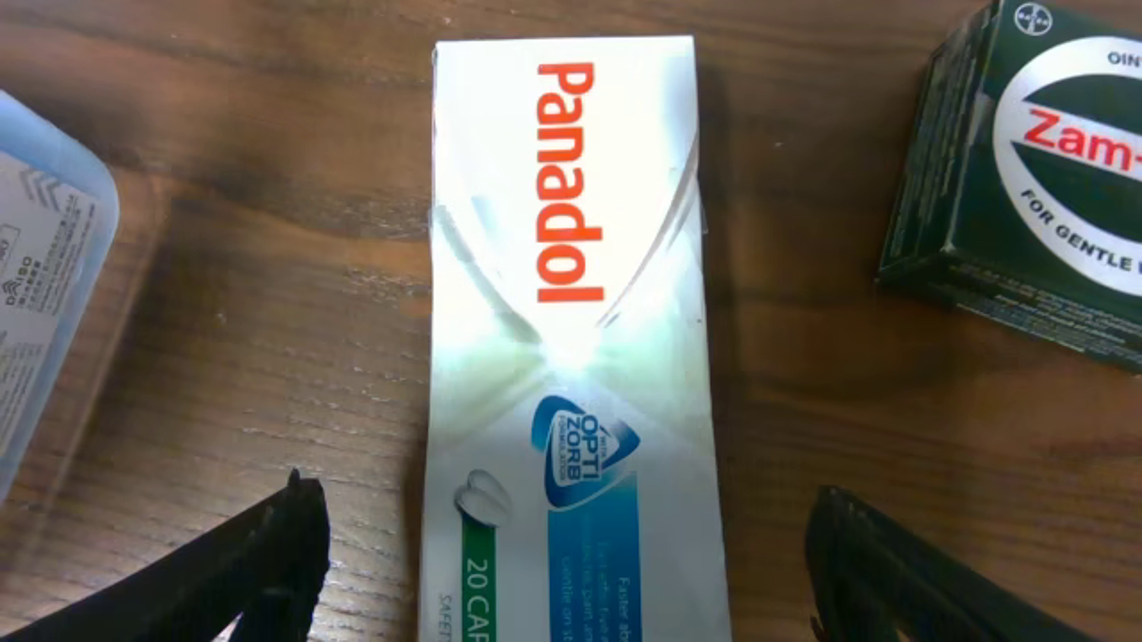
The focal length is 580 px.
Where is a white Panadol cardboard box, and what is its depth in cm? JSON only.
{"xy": [577, 555], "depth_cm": 9.1}
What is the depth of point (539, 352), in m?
0.097
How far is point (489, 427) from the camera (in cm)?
9.6
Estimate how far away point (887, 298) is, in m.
0.131
